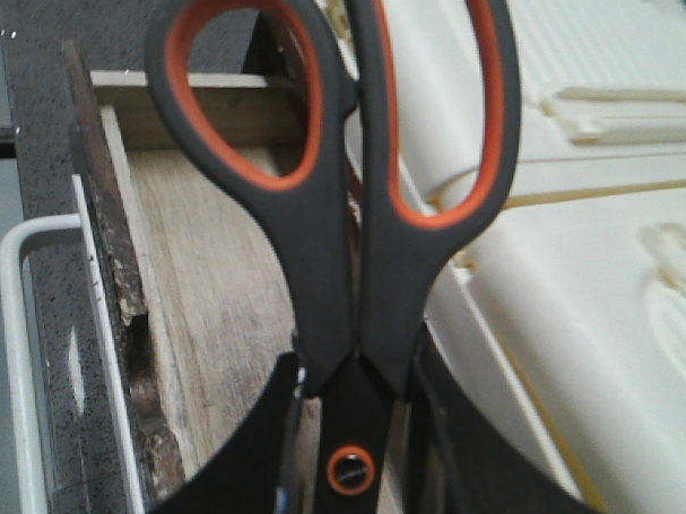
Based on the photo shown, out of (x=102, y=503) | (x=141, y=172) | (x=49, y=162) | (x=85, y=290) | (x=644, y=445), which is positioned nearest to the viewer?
(x=644, y=445)

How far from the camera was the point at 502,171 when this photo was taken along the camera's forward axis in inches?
4.22

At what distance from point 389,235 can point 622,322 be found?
4.49 inches

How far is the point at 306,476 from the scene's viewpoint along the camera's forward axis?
0.400 ft

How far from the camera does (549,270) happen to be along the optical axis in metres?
0.185

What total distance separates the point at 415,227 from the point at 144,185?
0.704 ft

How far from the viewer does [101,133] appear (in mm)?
225

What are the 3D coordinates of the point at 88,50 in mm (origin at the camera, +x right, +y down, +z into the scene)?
(-233, -189, 509)

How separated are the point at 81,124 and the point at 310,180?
0.521ft

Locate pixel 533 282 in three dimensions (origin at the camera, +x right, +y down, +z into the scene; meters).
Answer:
(0.062, 0.008, 0.181)

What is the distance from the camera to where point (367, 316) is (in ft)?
0.359

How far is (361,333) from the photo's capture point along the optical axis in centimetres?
11.0

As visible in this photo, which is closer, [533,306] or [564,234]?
[533,306]

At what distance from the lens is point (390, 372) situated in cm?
10.9

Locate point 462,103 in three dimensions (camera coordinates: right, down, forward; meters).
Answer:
(0.047, -0.061, 0.217)

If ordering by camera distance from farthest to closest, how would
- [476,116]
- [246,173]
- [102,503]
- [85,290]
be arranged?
1. [85,290]
2. [102,503]
3. [476,116]
4. [246,173]

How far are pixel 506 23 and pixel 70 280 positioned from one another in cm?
35.8

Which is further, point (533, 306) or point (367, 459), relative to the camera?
point (533, 306)

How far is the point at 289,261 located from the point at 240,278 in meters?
0.180

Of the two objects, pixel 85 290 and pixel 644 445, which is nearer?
pixel 644 445

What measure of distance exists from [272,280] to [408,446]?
192mm

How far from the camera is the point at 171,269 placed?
26.8cm

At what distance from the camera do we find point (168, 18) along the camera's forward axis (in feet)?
0.331
